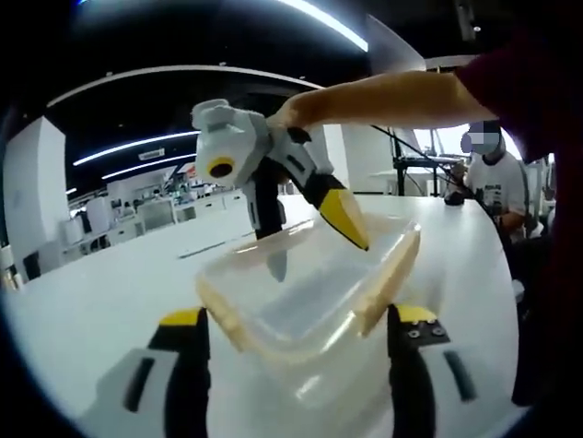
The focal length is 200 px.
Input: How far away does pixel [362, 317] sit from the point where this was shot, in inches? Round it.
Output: Maybe 3 inches.
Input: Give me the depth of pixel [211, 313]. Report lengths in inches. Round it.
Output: Estimated at 4 inches.
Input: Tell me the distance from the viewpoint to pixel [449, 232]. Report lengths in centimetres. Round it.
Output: Depth: 30 centimetres.
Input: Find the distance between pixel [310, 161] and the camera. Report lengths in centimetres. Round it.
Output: It's about 16 centimetres away.
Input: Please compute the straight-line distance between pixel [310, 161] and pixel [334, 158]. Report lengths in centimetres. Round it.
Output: Somewhere around 480 centimetres.
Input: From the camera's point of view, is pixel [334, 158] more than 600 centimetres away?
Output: Nope
